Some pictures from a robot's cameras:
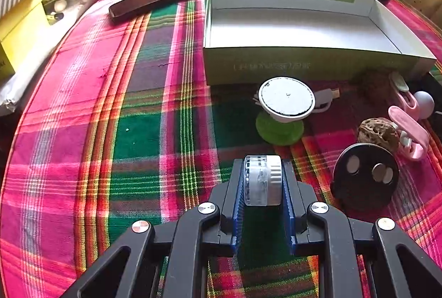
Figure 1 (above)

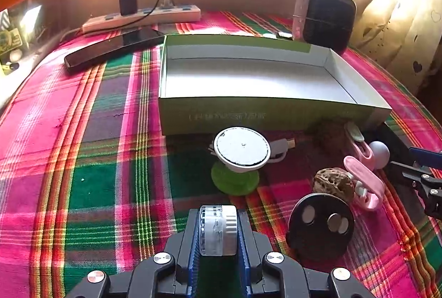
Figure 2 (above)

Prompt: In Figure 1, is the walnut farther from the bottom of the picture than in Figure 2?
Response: Yes.

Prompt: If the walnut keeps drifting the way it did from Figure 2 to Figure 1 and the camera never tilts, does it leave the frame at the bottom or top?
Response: Top.

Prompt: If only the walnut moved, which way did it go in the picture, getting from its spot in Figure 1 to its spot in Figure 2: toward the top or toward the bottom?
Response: Toward the bottom.

